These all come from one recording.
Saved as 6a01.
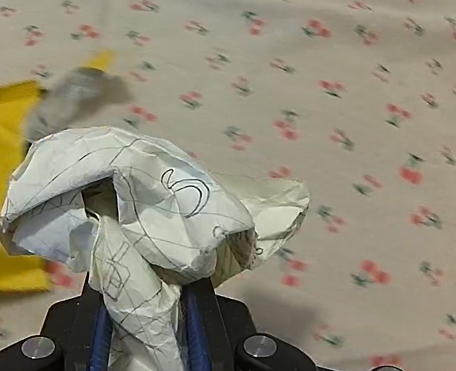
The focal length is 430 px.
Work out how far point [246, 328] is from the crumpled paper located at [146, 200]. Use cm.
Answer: Roughly 3.9 centimeters
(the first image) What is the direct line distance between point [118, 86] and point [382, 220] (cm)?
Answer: Roughly 16.4 centimeters
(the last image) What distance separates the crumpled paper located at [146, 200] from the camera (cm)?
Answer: Roughly 10.3 centimeters
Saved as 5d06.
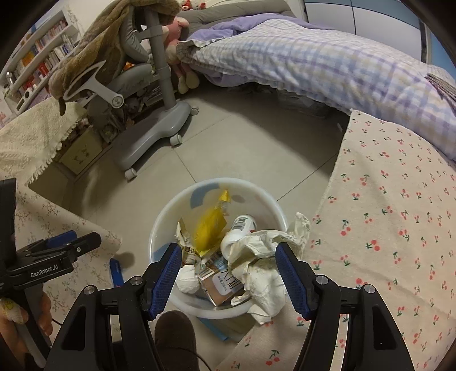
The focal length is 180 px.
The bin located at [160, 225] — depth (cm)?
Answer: Roughly 23.6 centimeters
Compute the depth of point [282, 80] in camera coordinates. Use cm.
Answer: Roughly 47.9 centimeters
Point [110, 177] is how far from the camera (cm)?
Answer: Roughly 93.8 centimeters
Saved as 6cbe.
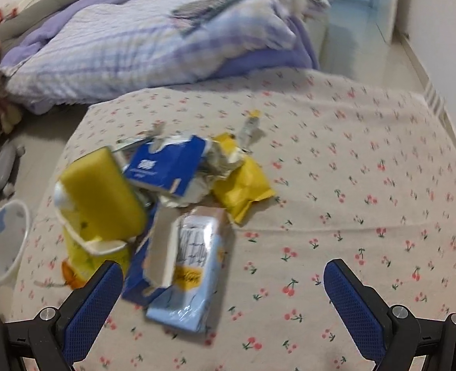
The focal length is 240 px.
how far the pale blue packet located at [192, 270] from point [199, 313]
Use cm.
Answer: Roughly 3.9 centimeters
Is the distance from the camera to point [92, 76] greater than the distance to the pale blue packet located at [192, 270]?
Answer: Yes
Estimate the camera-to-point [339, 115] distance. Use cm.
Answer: Roughly 34.5 centimeters
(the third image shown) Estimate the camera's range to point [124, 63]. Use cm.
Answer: Roughly 50.6 centimeters
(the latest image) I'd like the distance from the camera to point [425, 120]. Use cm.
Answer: Roughly 32.0 centimeters
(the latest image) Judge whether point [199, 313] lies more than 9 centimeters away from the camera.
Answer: Yes
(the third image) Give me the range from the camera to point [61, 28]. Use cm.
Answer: Roughly 96.1 centimeters
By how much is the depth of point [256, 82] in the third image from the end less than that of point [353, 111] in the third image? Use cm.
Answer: 9.9 centimeters
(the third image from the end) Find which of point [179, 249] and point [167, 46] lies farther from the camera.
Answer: Point [167, 46]
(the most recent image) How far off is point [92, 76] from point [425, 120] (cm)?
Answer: Roughly 81.4 centimeters
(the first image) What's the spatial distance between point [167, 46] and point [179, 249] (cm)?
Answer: Roughly 18.6 centimeters
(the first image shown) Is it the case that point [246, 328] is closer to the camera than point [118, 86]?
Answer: Yes
